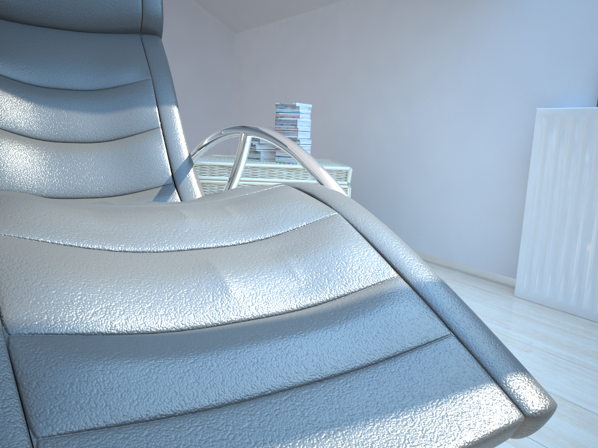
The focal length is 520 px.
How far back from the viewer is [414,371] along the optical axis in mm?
617

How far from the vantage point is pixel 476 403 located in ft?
1.93

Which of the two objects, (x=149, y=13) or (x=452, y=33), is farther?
(x=452, y=33)

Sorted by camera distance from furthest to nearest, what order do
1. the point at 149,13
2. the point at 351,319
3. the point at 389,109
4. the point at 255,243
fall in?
the point at 389,109, the point at 149,13, the point at 255,243, the point at 351,319

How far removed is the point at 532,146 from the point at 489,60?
540mm

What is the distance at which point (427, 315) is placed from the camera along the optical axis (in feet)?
2.31

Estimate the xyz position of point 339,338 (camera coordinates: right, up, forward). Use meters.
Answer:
(0.05, -0.14, 0.63)

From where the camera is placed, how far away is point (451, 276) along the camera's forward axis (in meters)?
2.53

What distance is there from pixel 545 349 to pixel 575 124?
88 cm

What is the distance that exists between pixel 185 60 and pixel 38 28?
280cm

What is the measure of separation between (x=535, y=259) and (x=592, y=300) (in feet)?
0.88

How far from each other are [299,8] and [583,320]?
2.74 m

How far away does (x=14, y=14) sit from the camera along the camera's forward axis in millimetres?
1626

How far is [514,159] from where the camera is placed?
7.70ft

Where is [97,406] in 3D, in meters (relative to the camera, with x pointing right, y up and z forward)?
(-0.18, -0.16, 0.46)

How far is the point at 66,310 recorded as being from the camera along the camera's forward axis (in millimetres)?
550

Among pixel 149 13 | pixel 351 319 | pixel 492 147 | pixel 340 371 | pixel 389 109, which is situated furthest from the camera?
pixel 389 109

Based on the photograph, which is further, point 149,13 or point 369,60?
point 369,60

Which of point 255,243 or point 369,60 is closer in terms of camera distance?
point 255,243

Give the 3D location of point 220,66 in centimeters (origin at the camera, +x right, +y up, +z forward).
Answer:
(-69, 138, 454)

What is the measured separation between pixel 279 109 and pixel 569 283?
1.48 meters

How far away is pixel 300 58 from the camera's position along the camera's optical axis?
3.74m

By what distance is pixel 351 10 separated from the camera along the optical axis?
3.24 m
